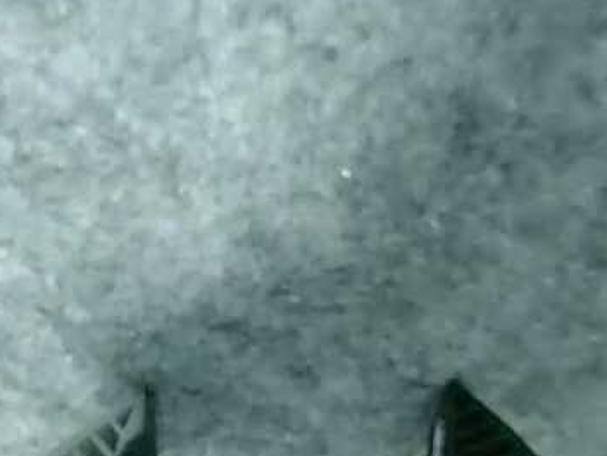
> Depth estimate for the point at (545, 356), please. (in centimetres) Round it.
Roughly 14 cm from the viewpoint.
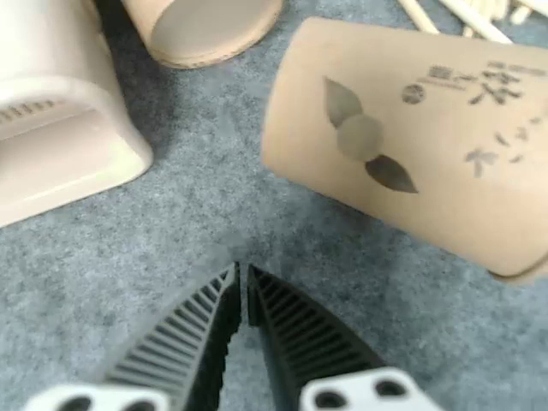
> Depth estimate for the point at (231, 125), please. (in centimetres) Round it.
Roughly 16 cm from the viewpoint.
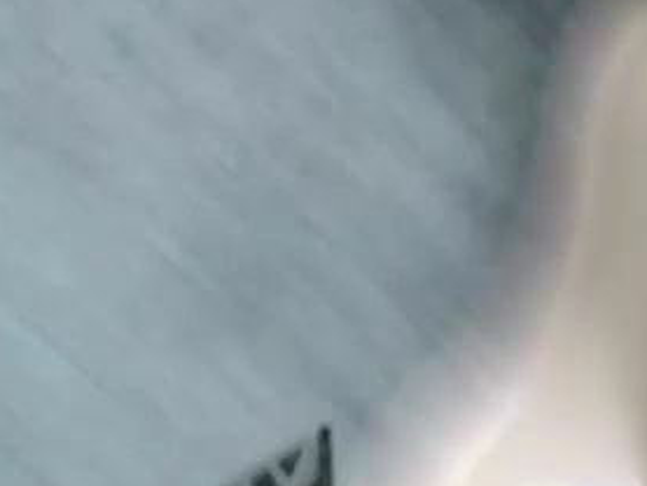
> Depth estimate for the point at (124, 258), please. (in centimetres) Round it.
Roughly 21 cm from the viewpoint.
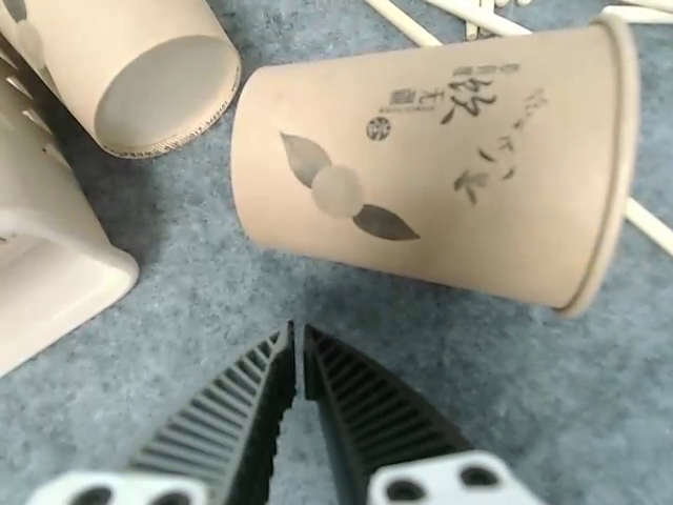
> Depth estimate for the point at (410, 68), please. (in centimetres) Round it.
Roughly 11 cm from the viewpoint.
